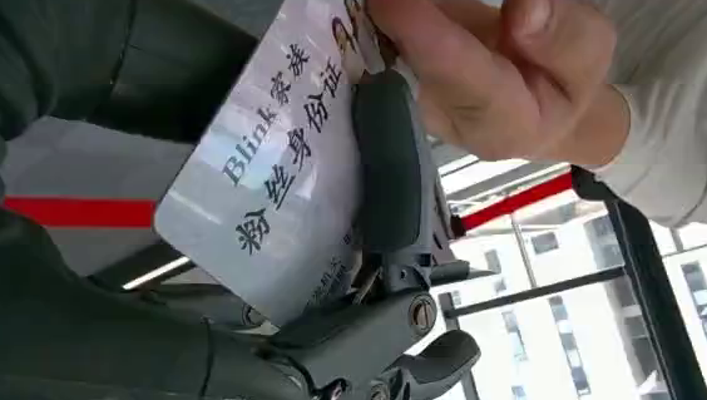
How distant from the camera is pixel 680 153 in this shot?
61.6cm

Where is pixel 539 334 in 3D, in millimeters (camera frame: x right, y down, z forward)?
(1309, 943, 3718)

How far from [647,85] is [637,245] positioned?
299.7cm

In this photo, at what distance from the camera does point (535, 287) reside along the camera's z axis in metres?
3.813

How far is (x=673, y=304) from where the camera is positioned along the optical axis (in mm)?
3075

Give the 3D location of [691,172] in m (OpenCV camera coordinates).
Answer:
(0.403, -0.033, 0.623)

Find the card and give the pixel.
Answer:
(276, 173)

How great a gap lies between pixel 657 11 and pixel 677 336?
2.971m

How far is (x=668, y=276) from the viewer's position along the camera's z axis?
3195 millimetres

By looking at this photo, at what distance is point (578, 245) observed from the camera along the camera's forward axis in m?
3.666

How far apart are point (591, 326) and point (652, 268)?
582 mm

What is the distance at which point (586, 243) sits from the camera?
3.629 metres

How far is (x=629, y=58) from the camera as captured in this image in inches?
26.63

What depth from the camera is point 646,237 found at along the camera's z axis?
10.630ft
